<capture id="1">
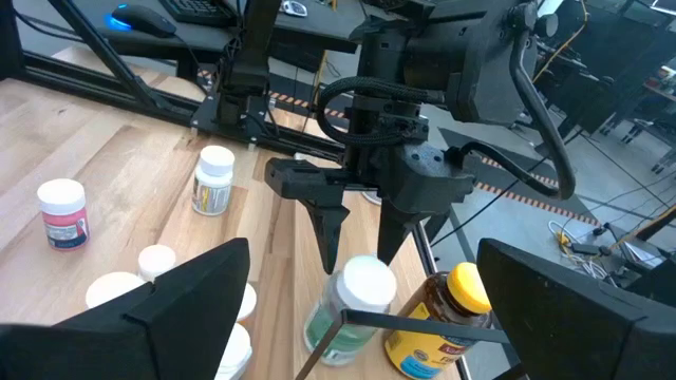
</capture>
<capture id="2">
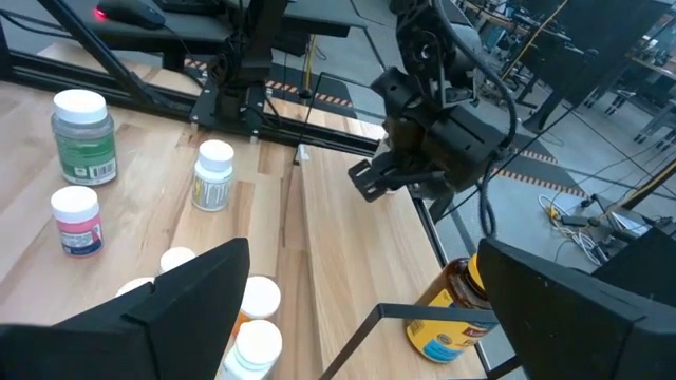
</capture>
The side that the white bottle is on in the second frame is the left.
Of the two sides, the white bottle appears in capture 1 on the left.
